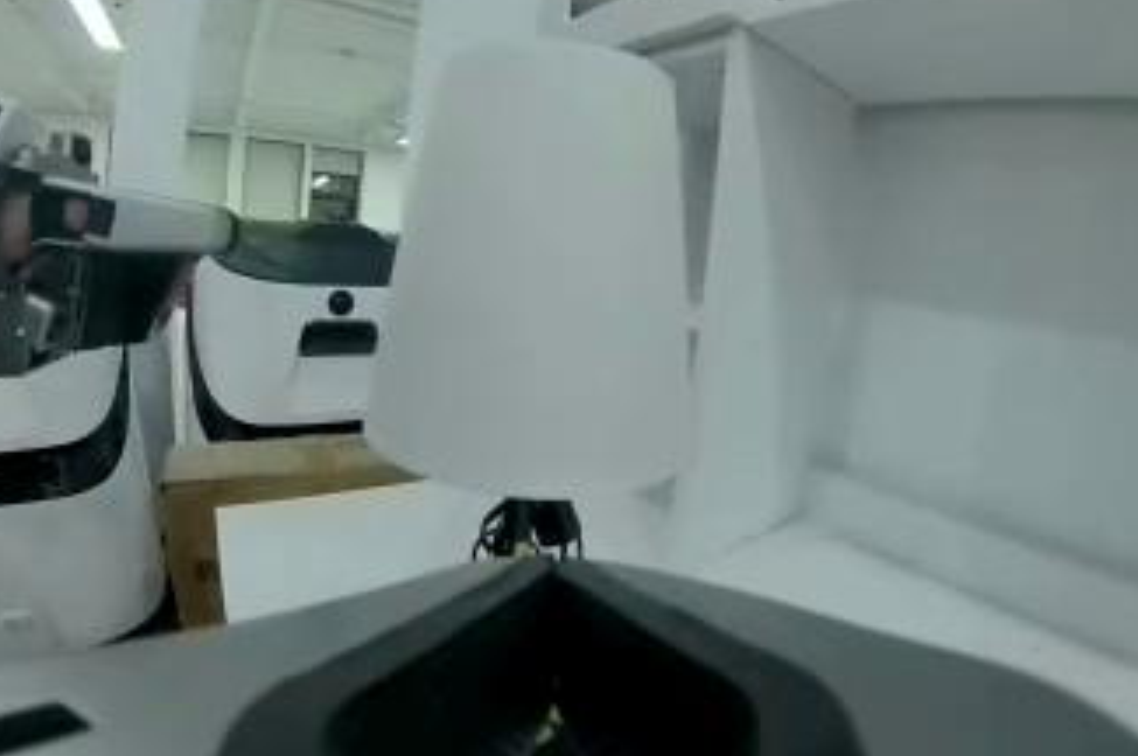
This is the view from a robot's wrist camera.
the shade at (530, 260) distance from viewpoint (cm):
19.2
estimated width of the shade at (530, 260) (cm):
11.8
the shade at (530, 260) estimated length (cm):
17.4
